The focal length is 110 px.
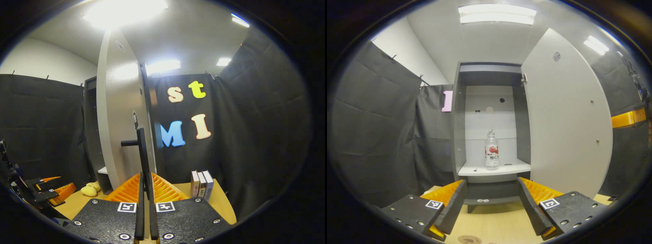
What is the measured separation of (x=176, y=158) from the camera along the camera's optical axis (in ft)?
3.380

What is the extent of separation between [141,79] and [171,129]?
2.521 feet

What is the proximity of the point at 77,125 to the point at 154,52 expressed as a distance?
219.6cm

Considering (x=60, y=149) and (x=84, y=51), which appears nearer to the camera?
(x=60, y=149)

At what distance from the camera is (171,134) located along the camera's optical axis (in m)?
1.093

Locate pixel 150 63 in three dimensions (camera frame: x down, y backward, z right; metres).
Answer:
(-1.649, -2.257, -0.232)

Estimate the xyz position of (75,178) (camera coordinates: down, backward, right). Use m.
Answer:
(0.692, -0.701, -0.884)

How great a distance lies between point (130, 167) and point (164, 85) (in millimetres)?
1223

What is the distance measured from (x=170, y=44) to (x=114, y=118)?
7.910 ft

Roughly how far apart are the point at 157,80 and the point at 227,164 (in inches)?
51.61

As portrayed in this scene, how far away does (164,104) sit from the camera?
1.173 meters

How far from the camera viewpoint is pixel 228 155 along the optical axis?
0.841 m

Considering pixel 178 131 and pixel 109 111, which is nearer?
pixel 109 111

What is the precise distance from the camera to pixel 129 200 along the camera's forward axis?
0.233ft

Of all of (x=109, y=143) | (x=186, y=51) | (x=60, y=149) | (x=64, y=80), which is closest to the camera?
(x=109, y=143)

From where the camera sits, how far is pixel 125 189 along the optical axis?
0.090m

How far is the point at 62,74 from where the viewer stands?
0.911 meters

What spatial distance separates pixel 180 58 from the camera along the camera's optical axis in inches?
85.63

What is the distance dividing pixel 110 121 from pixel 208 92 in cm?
128.7

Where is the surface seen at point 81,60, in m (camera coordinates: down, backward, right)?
(-1.335, -1.244, -1.422)

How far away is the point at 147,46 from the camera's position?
5.480ft

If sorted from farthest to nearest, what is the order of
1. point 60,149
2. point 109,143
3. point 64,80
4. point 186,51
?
point 186,51
point 64,80
point 60,149
point 109,143

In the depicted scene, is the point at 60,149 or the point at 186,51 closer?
the point at 60,149
